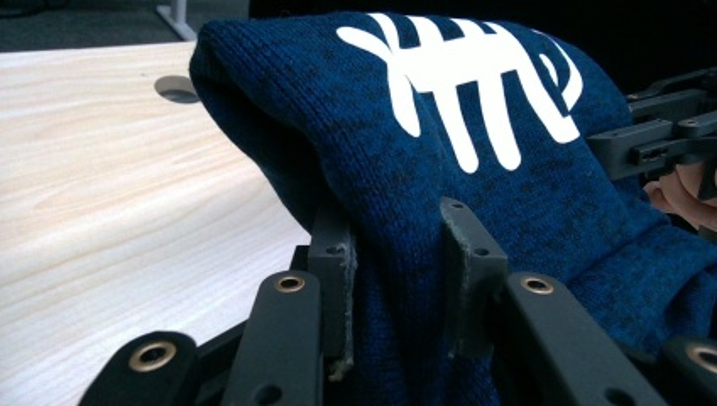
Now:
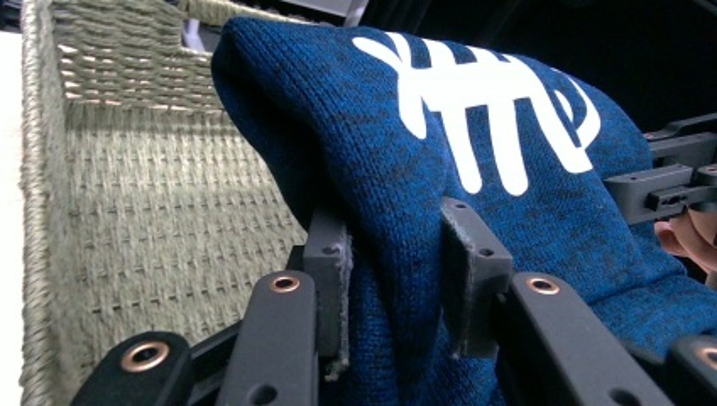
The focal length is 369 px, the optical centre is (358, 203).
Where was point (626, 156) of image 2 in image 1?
moved
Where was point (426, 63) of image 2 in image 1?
moved
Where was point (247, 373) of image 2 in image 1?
on the gripper
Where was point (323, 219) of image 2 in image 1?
on the gripper
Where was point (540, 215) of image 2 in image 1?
moved
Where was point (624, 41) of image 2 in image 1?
out of view
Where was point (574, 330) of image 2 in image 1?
on the gripper
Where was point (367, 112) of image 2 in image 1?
moved
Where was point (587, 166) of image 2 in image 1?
moved
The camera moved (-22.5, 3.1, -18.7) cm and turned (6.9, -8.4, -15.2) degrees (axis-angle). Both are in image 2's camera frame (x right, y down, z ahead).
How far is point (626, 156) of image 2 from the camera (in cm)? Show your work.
Same point in image 1: it moved, so can't triangulate
Depth by eye ≈ 18.7 cm
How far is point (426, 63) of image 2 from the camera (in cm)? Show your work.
Same point in image 1: it moved, so can't triangulate
Depth by eye ≈ 12.9 cm
